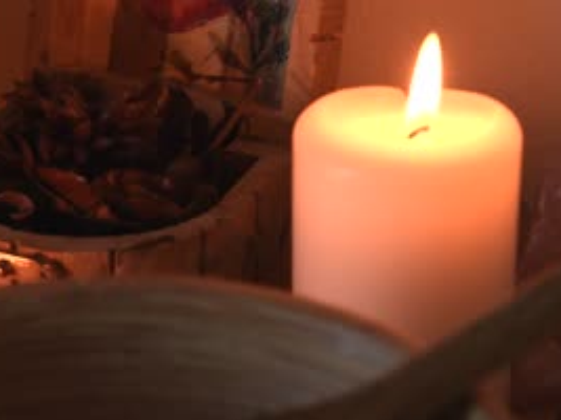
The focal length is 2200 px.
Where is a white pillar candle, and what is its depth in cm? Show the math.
Position in the image: (406, 202)
Edges: (410, 337), (427, 40)
Apparent span = √((427 − 410)² + (337 − 40)²) = 297 px
True span ≈ 9.0 cm
Distance from the camera = focal length × true span ÷ apparent span = 2200 × 9.0 ÷ 297 = 66.7 cm
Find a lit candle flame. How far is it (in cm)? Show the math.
Position in the image: (425, 87)
Edges: (414, 135), (435, 34)
Apparent span = √((435 − 414)² + (135 − 34)²) = 103 px
True span ≈ 3.2 cm
Distance from the camera = focal length × true span ÷ apparent span = 2200 × 3.2 ÷ 103 = 68.3 cm
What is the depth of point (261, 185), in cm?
73.2
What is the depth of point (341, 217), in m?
0.669
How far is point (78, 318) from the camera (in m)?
0.577
